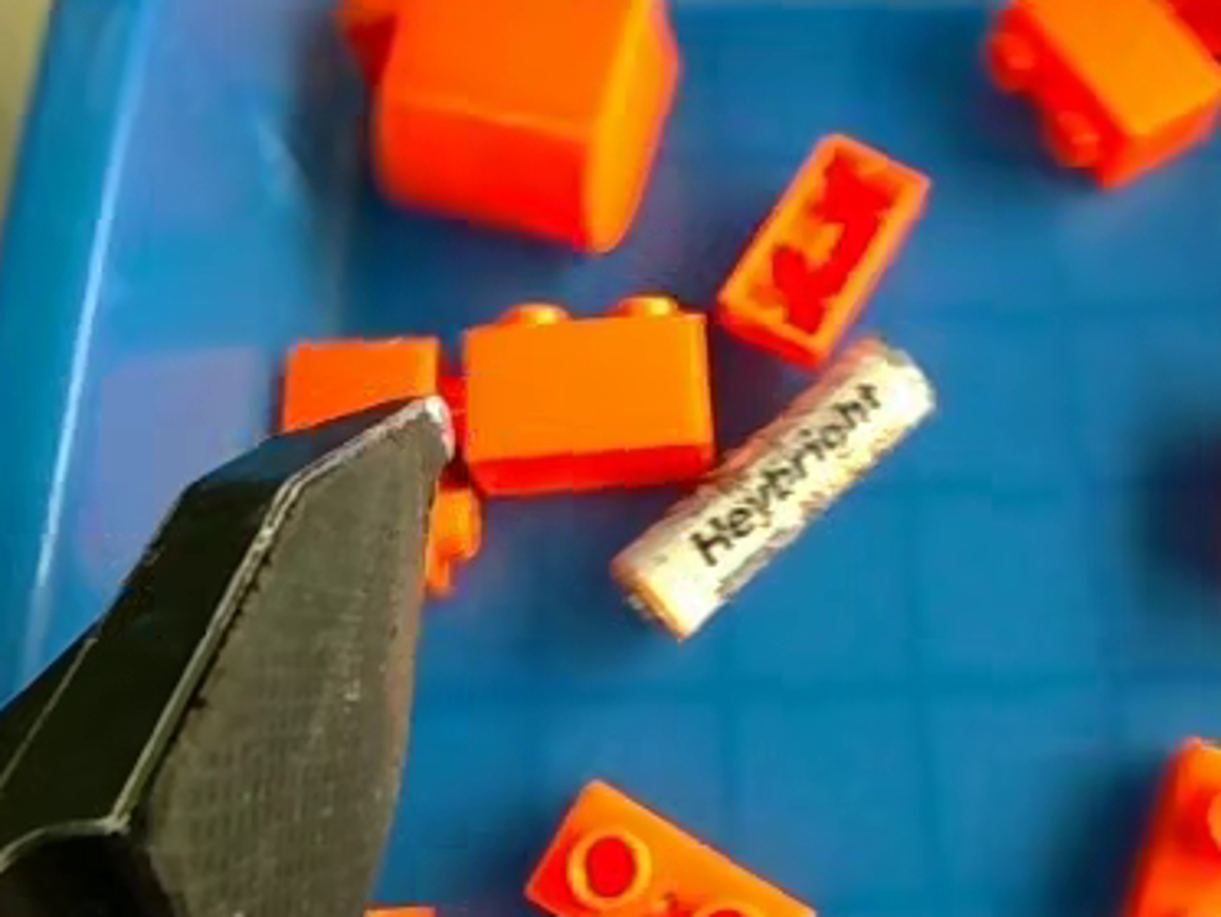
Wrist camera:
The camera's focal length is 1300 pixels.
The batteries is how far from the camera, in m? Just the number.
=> 0.164
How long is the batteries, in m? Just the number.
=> 0.048
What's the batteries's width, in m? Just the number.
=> 0.013
